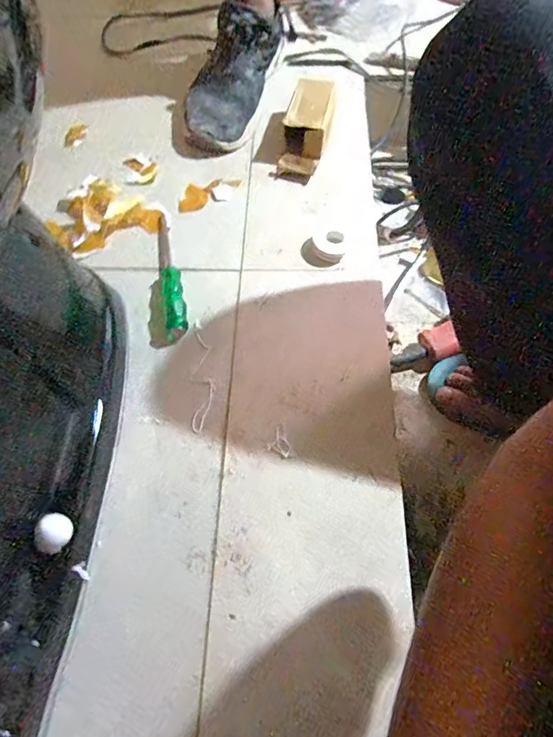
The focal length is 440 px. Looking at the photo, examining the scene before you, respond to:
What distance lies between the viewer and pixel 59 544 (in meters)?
0.353

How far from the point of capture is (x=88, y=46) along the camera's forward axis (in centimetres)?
88.4

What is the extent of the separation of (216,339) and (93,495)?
197 mm

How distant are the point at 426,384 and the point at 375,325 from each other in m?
0.136

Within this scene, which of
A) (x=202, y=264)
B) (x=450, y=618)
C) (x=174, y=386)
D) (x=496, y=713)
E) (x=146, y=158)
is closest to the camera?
(x=496, y=713)

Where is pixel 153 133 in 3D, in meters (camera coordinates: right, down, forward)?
(-0.181, -0.348, 0.649)

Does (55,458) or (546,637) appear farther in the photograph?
(55,458)

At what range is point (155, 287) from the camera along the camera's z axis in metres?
0.520

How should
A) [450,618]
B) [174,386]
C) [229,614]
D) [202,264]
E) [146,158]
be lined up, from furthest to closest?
[146,158] > [202,264] > [174,386] > [229,614] > [450,618]

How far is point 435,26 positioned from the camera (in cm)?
72.3

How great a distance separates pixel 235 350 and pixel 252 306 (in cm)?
5.9

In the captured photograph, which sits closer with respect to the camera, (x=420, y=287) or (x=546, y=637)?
(x=546, y=637)

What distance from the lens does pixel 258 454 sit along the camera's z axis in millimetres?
421

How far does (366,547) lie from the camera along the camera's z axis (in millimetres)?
385

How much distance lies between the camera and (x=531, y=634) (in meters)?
0.255

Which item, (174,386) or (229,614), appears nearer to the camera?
(229,614)

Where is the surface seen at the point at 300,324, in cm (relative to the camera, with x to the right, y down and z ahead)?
(2.8, -5.0, 49.7)

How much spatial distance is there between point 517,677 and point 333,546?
16.6cm

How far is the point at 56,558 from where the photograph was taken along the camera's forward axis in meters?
0.355

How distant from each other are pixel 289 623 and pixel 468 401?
1.109 feet

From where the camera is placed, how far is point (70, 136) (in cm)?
65.2

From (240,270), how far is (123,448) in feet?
0.809

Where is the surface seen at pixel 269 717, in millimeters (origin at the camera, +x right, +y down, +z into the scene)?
(-5, 257, 323)
